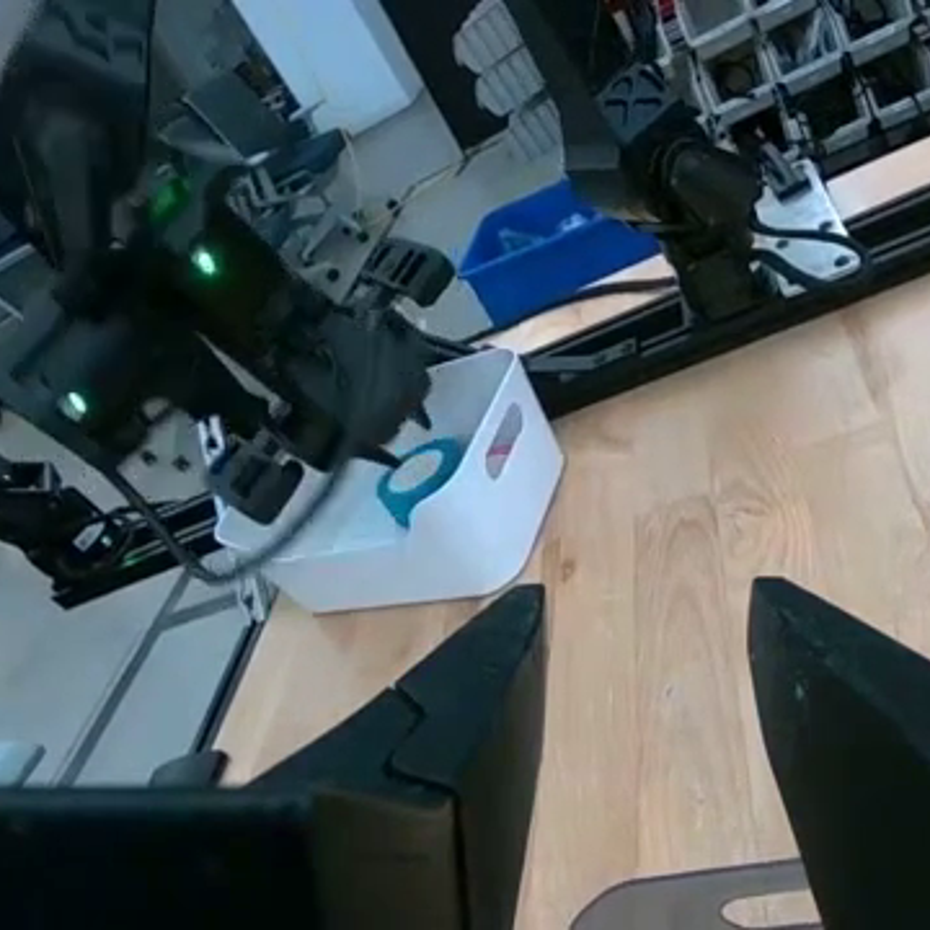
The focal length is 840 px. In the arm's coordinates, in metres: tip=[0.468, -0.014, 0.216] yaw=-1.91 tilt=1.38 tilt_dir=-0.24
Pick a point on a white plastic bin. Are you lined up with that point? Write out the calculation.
White plastic bin: pixel (362, 564)
Where the gripper would land if lowered vertically: below the image
Error right in the image: about -0.220 m
Error up in the image: about 0.300 m
Image right, in the arm's axes = (cos(yaw), sin(yaw)) = (cos(-1.91), sin(-1.91)) = (-0.333, -0.943)
Image up, in the arm's axes = (-sin(yaw), cos(yaw)) = (0.943, -0.333)
Move = error right * image right + error up * image up = -0.220 * (-0.333, -0.943) + 0.300 * (0.943, -0.333) = (0.356, 0.108) m
New position = tip + move = (0.468, -0.014) + (0.356, 0.108) = (0.824, 0.094) m
Distance to move = sqrt(0.356^2 + 0.108^2) = 0.372 m
Lined up (within 0.02 m)? 0.372 >= 0.02, so no
